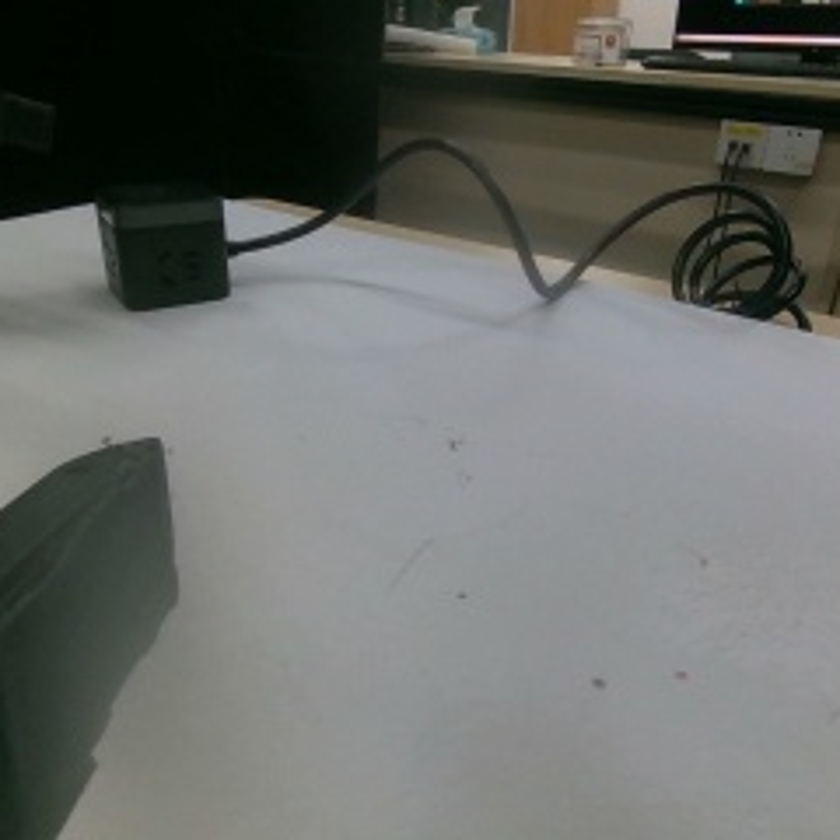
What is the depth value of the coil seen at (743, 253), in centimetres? 49.3 cm
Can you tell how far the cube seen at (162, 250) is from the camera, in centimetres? 40.5 cm
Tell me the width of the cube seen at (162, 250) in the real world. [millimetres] 63 mm
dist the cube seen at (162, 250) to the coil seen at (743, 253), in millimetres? 357 mm
